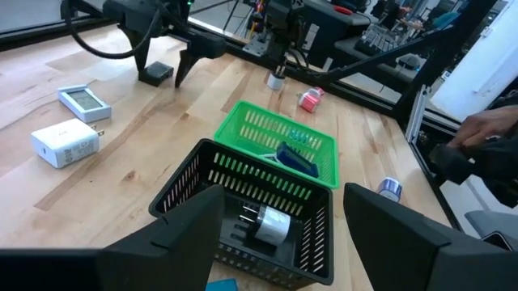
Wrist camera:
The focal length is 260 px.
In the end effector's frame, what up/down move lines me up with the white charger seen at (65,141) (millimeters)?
It's 26 millimeters down.
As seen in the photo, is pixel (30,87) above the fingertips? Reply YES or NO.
YES.
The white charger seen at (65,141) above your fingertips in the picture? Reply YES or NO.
YES.
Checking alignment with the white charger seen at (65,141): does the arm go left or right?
The white charger seen at (65,141)? left.
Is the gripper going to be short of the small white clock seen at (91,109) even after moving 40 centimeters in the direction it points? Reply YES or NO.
NO
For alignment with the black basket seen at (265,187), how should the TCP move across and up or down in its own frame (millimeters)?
Shift 7 millimeters left and 86 millimeters down.
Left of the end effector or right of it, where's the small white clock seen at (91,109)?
Left for the small white clock seen at (91,109).
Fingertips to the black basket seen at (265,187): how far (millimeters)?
186 millimeters away.
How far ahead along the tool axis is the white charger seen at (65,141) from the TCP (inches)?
Something like 5.7 inches.
